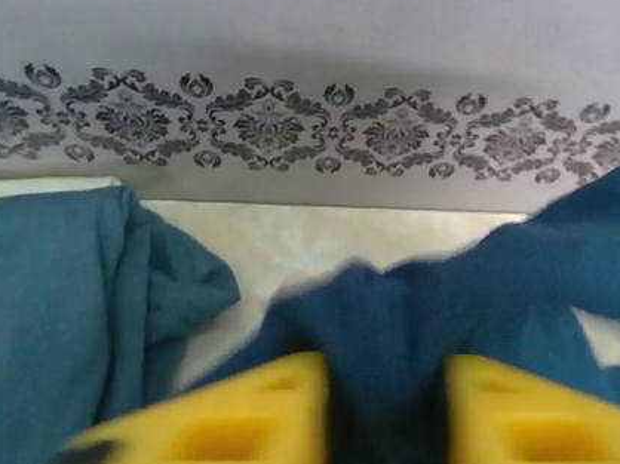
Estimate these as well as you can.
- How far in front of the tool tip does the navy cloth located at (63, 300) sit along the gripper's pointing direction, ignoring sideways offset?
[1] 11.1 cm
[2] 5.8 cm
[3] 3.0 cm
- 1
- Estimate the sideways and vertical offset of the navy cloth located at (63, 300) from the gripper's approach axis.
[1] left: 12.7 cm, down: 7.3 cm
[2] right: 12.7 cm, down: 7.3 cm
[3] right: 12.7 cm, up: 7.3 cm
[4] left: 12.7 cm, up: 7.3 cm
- 1
